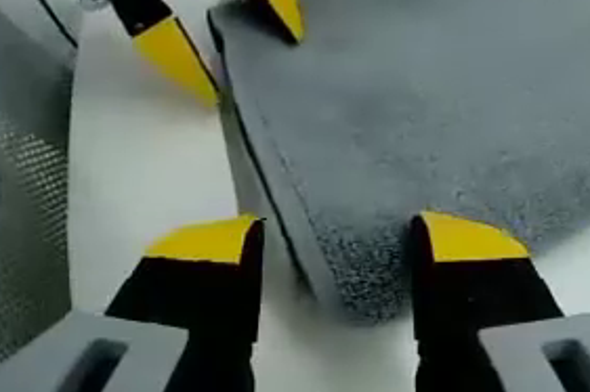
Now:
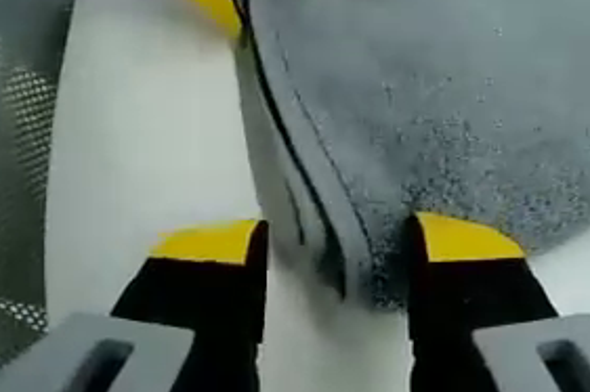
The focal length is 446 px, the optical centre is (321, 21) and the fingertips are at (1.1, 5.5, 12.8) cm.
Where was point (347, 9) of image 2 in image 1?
[317, 62]
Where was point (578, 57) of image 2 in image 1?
[548, 80]
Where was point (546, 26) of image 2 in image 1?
[516, 54]
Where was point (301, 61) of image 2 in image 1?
[278, 118]
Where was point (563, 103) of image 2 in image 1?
[532, 123]
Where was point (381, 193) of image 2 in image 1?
[363, 228]
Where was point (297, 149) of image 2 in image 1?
[277, 203]
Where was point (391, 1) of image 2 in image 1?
[359, 48]
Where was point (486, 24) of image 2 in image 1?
[452, 58]
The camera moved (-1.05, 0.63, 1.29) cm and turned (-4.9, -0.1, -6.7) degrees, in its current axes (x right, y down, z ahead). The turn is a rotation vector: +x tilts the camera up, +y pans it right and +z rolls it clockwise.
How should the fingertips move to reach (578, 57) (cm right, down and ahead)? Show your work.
Match in image 1: (548, 80)
Lens distortion: too large to triangulate
Depth ≈ 16.4 cm
Right of the camera ≈ 10.8 cm
Down from the camera ≈ 1.5 cm
Offset = (right, down, depth) - fingertips = (10.8, 1.5, 16.4) - (1.1, 5.5, 12.8) = (9.7, -4.0, 3.6) cm
Is that point where the fingertips would close? no
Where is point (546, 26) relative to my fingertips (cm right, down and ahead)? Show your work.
Match in image 1: (516, 54)
Lens distortion: too large to triangulate
Depth ≈ 17.6 cm
Right of the camera ≈ 9.8 cm
Down from the camera ≈ 0.2 cm
Offset = (right, down, depth) - fingertips = (9.8, 0.2, 17.6) - (1.1, 5.5, 12.8) = (8.7, -5.3, 4.8) cm
Is that point where the fingertips would close? no
